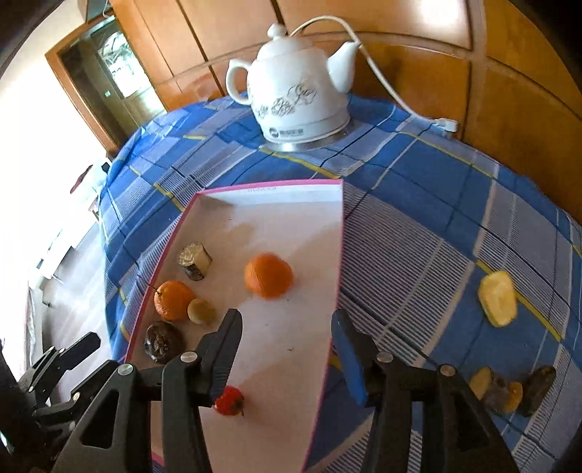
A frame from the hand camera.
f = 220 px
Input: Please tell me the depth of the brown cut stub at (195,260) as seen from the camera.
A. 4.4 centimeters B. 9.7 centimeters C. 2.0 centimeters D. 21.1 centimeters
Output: D
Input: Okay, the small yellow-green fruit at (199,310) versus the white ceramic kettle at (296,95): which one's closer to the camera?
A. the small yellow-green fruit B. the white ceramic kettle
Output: A
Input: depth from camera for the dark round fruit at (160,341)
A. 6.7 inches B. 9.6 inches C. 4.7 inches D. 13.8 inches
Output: A
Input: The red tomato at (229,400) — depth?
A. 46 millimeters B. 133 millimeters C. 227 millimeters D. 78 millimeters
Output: B
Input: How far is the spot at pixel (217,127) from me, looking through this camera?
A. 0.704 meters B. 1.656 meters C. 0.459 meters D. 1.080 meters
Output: C
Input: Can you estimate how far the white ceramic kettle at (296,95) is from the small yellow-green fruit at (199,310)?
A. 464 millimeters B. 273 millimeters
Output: B
